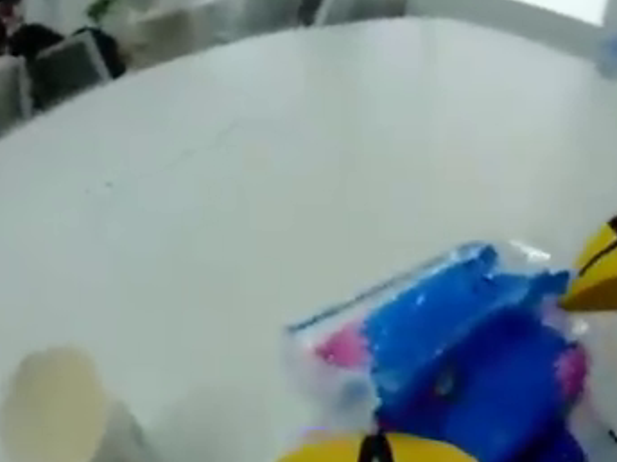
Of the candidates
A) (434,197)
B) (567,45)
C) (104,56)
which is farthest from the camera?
(567,45)

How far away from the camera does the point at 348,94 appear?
598 millimetres

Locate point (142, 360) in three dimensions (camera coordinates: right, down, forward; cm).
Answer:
(-11.6, 8.4, 23.2)

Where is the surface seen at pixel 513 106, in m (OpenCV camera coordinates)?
(0.356, -0.236, 0.588)

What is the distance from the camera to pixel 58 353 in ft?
0.480

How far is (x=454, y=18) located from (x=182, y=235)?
97.46 inches

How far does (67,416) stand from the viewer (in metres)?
0.124

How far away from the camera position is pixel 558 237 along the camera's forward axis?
306 mm

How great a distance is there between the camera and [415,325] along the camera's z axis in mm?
160

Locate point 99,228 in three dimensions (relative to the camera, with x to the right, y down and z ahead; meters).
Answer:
(-0.218, -0.008, 0.352)

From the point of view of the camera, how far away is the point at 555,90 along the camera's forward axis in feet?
2.366

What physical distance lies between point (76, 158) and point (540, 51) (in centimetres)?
155.5

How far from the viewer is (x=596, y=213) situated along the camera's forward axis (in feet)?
1.100

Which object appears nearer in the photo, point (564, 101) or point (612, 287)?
point (612, 287)

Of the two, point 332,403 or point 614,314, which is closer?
point 332,403

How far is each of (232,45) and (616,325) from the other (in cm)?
113.7

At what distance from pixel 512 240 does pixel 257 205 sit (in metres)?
0.236

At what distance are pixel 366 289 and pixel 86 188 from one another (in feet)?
1.214

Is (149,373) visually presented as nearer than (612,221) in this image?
No

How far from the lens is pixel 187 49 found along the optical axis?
274.6 cm

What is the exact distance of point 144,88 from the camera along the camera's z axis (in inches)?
29.28

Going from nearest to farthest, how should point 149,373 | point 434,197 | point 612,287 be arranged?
point 612,287
point 149,373
point 434,197

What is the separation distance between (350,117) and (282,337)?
0.368 metres
